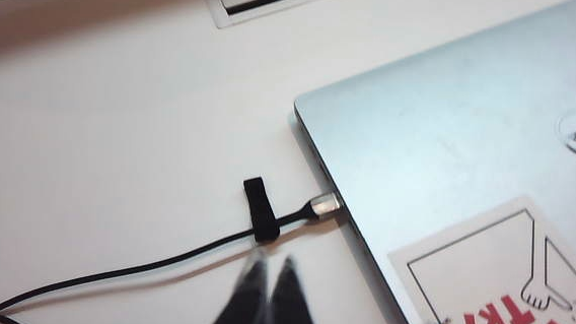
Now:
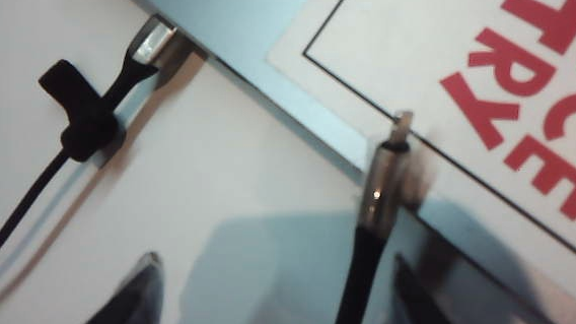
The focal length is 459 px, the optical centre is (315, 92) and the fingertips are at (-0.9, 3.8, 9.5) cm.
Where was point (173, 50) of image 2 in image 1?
[332, 214]
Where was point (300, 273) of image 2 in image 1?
out of view
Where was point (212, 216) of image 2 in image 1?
[311, 312]
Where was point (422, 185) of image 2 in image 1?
out of view
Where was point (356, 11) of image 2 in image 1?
[440, 260]
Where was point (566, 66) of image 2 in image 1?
out of view
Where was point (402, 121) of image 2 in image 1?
out of view
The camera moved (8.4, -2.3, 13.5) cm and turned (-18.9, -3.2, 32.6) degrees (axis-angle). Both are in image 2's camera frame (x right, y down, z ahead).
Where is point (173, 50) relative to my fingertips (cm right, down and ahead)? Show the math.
In image 1: (332, 214)
Lens distortion: small
Corrected for the turn = (332, 214) rotated by (18.9, 3.2, -32.6) degrees = (376, 33)
Disparity in x = 376 - 173 = 203 px
Pixels from centre = 376 - 315 = 61 px
Depth = (focal length * move right - pixels from centre * move ahead) / disparity = (459 * 8.4 - 61 * 13.5) / 203 = (3855.6 - 823.5) / 203 = 3032.1 / 203 = 14.9 cm
Right of the camera = (x - centre x) * depth / focal length = (173 - 315) * 14.9 / 459 = -4.6 cm
Down from the camera = (y - centre y) * depth / focal length = (50 - 92) * 14.9 / 459 = -1.4 cm
From the fingertips = (right, down, depth) - fingertips = (-4.6, -1.4, 14.9) - (-0.9, 3.8, 9.5) = (-3.7, -5.2, 5.4) cm
If I closed now, would that point be between the fingertips? no
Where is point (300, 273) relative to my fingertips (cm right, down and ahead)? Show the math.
In image 1: out of view, so can't triangulate
Depth by eye ≈ 12.5 cm
Right of the camera = (x - centre x) * depth / focal length = (300 - 315) * 12.5 / 459 = -0.4 cm
Down from the camera = (y - centre y) * depth / focal length = (273 - 92) * 12.5 / 459 = 4.9 cm
From the fingertips = (right, down, depth) - fingertips = (-0.4, 4.9, 12.5) - (-0.9, 3.8, 9.5) = (0.5, 1.1, 3.0) cm
If I closed now, would that point be between the fingertips? no
